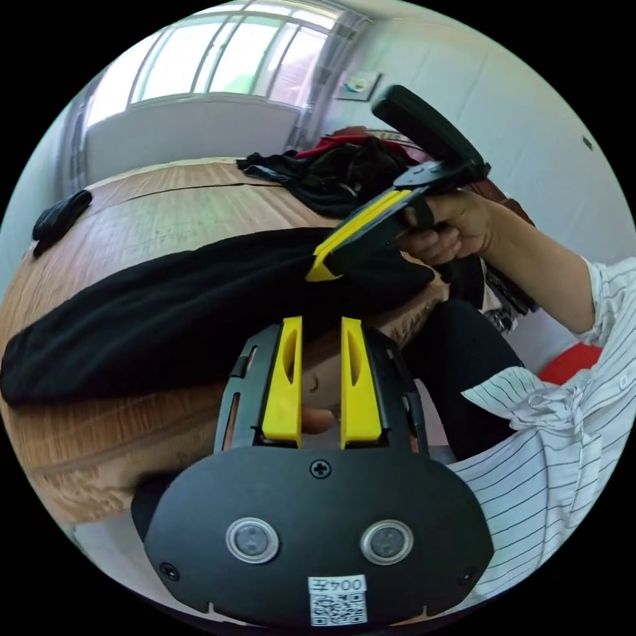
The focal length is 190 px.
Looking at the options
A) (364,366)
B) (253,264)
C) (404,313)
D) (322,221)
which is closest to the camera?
(364,366)

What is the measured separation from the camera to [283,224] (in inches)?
16.82

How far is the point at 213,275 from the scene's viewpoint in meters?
0.214

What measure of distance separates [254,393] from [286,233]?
1.022 ft

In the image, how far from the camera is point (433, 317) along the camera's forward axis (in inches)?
18.18

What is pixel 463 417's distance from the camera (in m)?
0.276

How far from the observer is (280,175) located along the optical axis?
65.8cm

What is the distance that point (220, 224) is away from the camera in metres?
0.357

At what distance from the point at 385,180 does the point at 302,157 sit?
43.3 centimetres

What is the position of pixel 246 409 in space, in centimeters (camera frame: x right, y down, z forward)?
(-3.1, 3.4, 6.7)

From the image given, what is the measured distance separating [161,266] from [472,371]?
56.7 cm

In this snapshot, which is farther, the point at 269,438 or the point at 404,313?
the point at 404,313

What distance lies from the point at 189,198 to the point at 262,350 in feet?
2.074

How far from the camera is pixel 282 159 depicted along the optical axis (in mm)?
635

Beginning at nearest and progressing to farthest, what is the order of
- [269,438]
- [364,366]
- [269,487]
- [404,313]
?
[269,487]
[269,438]
[364,366]
[404,313]

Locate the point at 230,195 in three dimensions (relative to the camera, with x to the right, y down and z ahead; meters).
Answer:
(-0.298, -0.417, 0.478)

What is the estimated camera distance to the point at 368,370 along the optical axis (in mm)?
85

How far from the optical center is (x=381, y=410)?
0.069 m

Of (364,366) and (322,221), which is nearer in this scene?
(364,366)

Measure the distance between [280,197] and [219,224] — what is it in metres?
0.314

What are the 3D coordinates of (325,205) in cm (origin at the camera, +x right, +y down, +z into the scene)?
(0.9, -42.3, 58.8)

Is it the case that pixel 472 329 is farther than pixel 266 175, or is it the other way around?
pixel 266 175

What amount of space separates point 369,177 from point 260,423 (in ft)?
2.545
